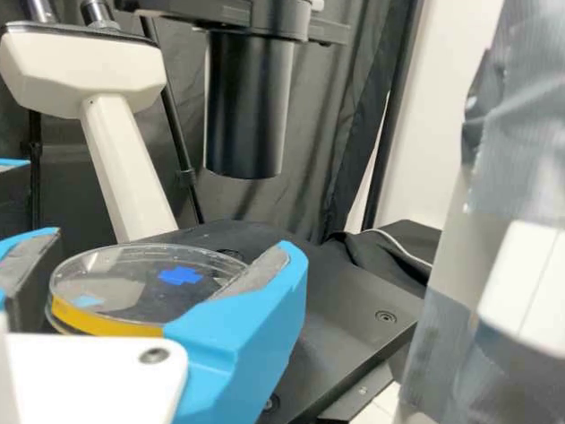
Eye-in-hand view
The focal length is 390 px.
The depth of the smooth black microscope stage located at <353, 308> is 9.6 inches.
Given the black cylinder located at <247, 105> and pixel <546, 256>, the farther one from the lens is the black cylinder located at <247, 105>.
The vector from the smooth black microscope stage located at <353, 308> to pixel <328, 82> has a length of 30.6 inches.
As the crow flies, pixel <368, 208> to the black cylinder located at <247, 105> is 32.1 inches.
The camera is separated from pixel <137, 137> by 13.9 inches.
Measured from the camera, pixel <328, 82> is 36.5 inches away.
Of pixel <529, 199> and pixel <244, 61>, the one in front from the camera's view is pixel <529, 199>.
The estimated distance from pixel <65, 200> to pixel <529, 199> is 33.3 inches.
